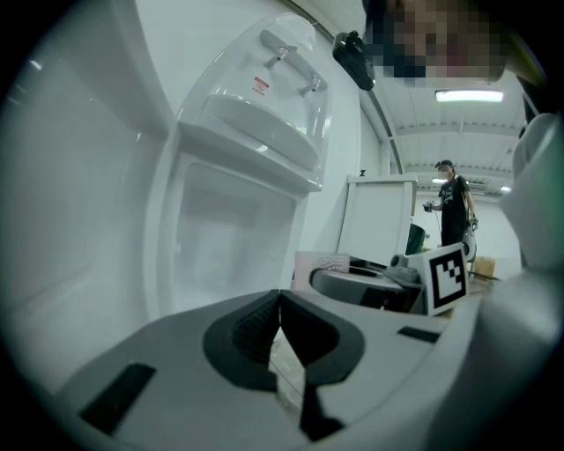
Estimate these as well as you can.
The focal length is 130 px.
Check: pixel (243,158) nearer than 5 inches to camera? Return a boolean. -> False
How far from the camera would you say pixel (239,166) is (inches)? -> 8.2
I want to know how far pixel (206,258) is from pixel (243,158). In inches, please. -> 11.1
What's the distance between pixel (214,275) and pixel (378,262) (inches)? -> 36.8
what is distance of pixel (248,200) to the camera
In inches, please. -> 14.8
